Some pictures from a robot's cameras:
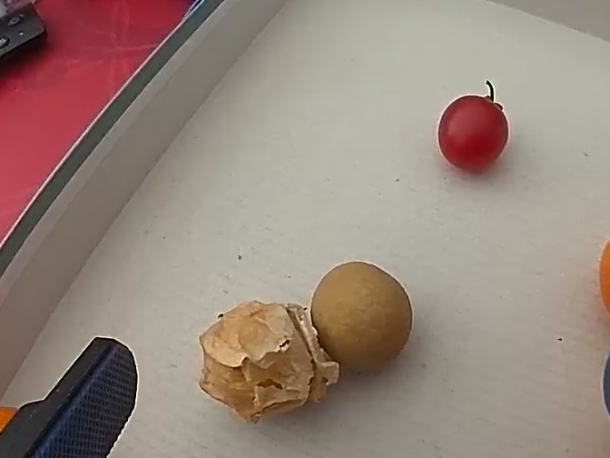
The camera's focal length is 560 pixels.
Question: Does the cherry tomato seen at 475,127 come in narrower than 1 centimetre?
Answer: no

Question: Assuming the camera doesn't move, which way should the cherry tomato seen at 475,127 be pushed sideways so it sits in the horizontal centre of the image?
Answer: left

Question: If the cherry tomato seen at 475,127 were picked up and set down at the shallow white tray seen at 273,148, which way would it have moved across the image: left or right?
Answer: left

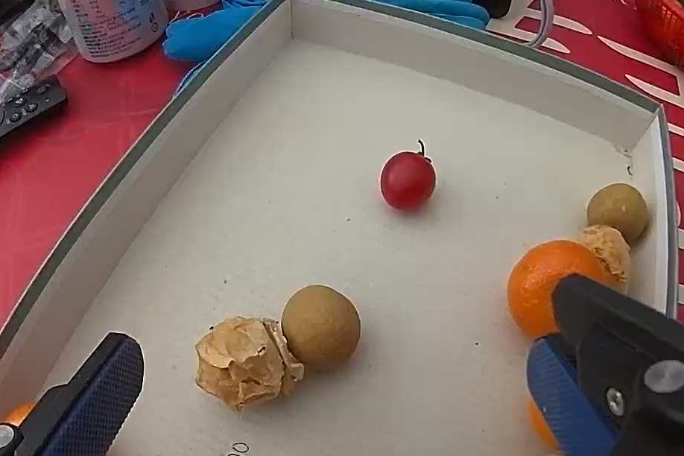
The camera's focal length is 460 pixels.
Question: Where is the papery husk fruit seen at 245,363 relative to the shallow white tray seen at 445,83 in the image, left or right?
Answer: left

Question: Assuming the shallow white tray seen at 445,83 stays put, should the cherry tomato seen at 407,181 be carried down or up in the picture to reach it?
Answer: up

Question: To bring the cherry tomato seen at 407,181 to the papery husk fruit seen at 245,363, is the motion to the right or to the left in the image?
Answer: left

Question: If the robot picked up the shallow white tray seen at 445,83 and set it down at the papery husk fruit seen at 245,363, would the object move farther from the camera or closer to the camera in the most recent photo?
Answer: closer

